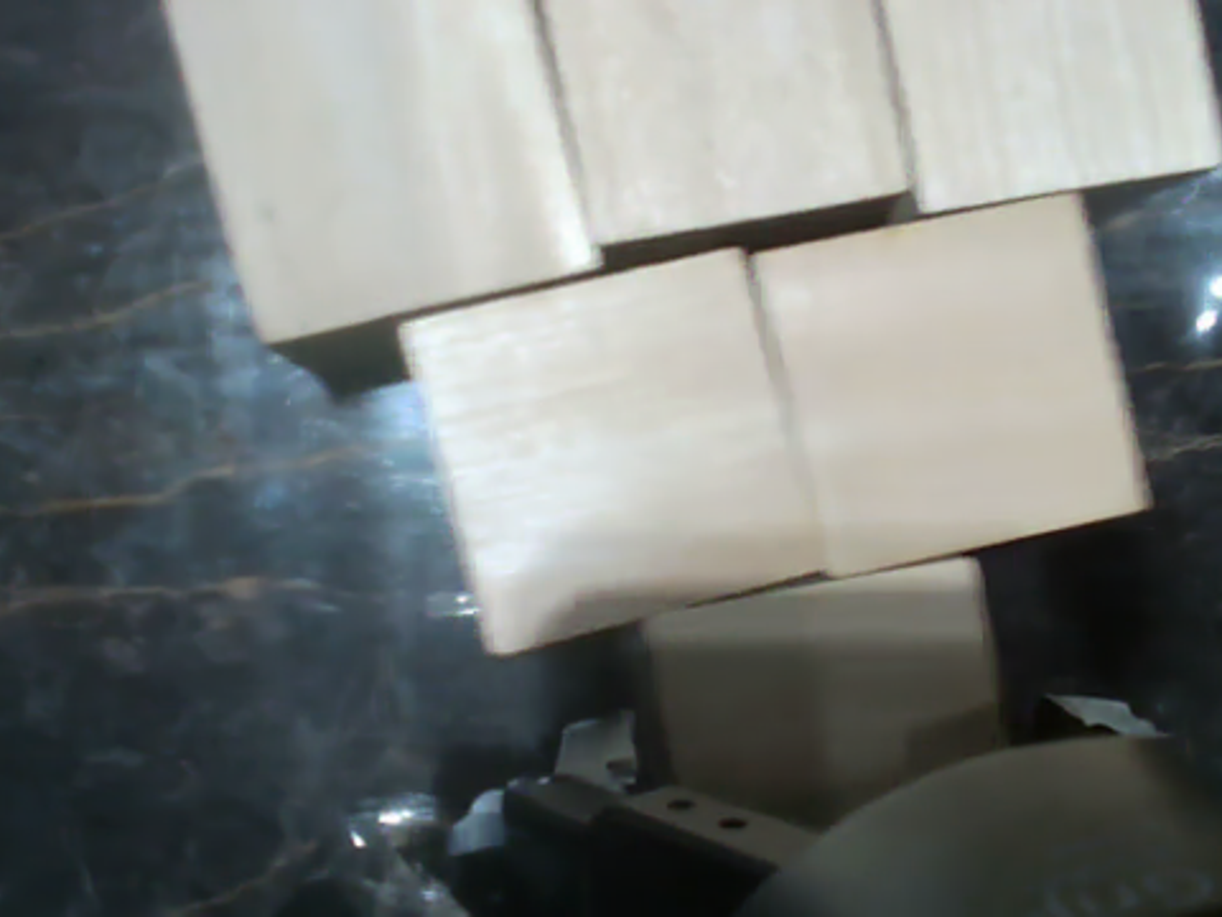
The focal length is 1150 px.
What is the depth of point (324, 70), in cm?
19.1
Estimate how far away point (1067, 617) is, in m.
0.266
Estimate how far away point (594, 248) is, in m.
0.196
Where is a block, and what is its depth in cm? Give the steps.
Location: (596, 385)
Opposite edges: (449, 491), (778, 402)
Span in the image = √((778 - 449)² + (491 - 402)²) = 341 px
Real span ≈ 5.8 cm
Distance = focal length × real span / span in the image = 1150 × 5.8 / 341 = 19.6 cm
